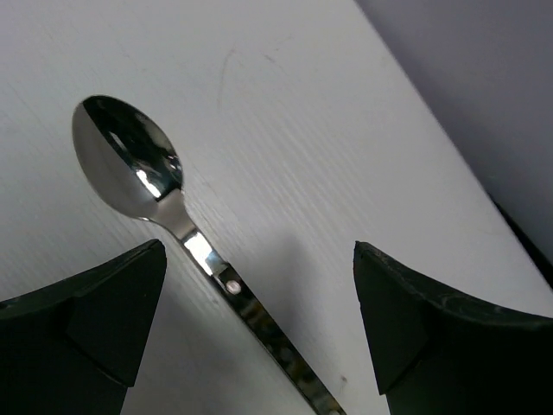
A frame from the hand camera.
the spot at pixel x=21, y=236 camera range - 16 cm
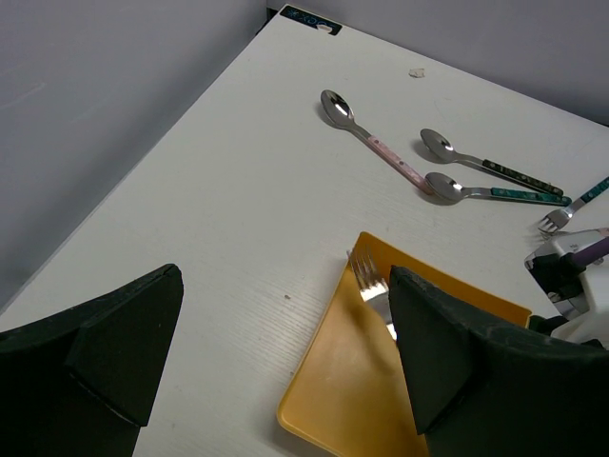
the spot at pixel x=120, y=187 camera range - 46 cm
